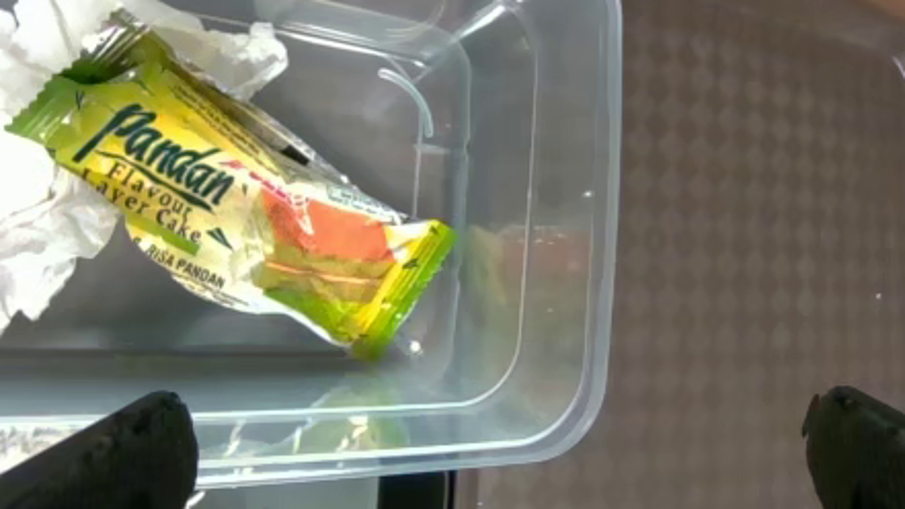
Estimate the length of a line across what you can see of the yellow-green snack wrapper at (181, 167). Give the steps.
Real size ≈ 12.7 cm
Edges: (49, 80), (407, 316)
Size in the image = sqrt((407 - 49)^2 + (316 - 80)^2) = 429 px
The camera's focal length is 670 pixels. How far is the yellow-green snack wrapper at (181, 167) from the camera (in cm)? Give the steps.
Depth = focal length * real size / size in the image = 670 * 12.7 / 429 = 19.8 cm
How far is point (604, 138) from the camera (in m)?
0.173
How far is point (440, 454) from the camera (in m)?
0.146
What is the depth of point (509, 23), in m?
0.199
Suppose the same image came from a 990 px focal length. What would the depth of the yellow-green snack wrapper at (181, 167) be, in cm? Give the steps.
Depth = focal length * real size / size in the image = 990 * 12.7 / 429 = 29.3 cm
